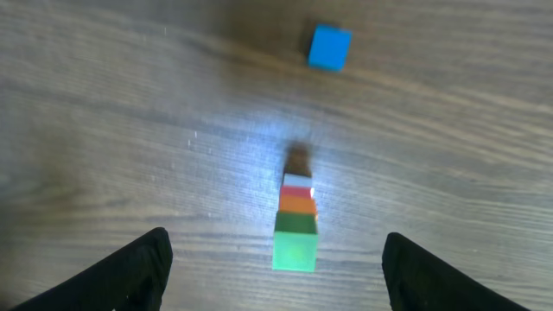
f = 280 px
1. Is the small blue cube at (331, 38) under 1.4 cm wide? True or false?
False
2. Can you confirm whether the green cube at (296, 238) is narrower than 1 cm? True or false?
False
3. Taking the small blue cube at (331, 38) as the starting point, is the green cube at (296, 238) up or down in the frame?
down
